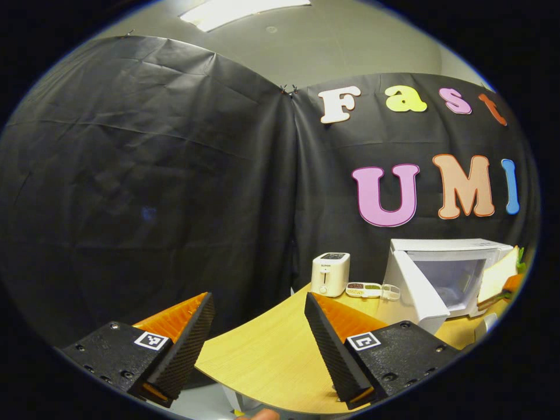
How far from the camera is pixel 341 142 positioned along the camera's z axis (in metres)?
0.865

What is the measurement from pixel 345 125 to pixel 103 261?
3.816ft

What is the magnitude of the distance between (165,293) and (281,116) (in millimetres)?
1091

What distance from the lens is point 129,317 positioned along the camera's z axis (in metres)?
0.293

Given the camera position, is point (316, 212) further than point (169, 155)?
Yes

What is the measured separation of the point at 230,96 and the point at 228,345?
962 millimetres

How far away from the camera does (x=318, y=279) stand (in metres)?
0.633

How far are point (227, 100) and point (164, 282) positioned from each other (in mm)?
789

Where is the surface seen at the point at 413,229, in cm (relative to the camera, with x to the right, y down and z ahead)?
(56.0, 8.7, 63.0)

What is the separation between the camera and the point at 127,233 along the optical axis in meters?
0.342

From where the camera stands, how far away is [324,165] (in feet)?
3.001

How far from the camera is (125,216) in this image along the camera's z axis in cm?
34.0

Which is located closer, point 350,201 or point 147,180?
point 147,180

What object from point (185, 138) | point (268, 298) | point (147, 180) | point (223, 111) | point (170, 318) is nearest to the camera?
point (170, 318)

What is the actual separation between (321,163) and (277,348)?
90.3 centimetres

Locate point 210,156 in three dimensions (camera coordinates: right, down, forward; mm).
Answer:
(-226, -204, 560)

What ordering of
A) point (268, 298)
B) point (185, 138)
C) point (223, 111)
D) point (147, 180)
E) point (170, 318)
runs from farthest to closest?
point (268, 298) → point (223, 111) → point (185, 138) → point (147, 180) → point (170, 318)

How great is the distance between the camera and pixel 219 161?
0.590m

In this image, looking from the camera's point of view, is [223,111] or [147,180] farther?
[223,111]

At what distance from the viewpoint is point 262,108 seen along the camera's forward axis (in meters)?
0.817

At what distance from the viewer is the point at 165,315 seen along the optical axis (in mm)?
84

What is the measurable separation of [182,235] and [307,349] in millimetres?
464

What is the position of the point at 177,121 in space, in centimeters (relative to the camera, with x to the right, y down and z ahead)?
(-30.9, -32.0, 45.5)
